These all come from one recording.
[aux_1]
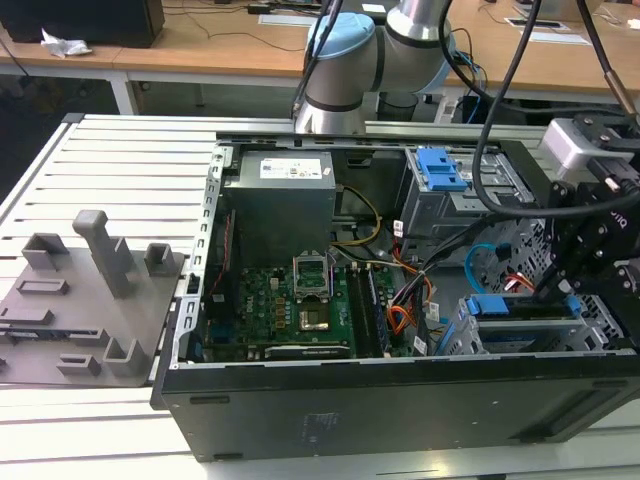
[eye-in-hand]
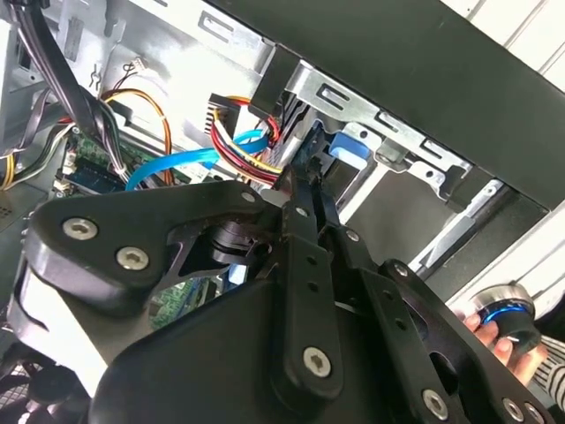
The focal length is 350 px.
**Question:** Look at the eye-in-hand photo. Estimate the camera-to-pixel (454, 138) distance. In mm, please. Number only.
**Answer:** 129

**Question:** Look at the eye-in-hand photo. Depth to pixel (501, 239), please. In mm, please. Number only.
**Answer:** 152

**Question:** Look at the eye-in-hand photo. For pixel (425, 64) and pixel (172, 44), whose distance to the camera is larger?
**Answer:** pixel (172, 44)

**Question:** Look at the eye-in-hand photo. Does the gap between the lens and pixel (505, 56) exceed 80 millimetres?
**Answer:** yep

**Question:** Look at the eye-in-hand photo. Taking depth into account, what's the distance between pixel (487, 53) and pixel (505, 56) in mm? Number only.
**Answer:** 6

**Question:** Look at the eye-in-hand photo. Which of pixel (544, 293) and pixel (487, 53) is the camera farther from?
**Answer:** pixel (544, 293)

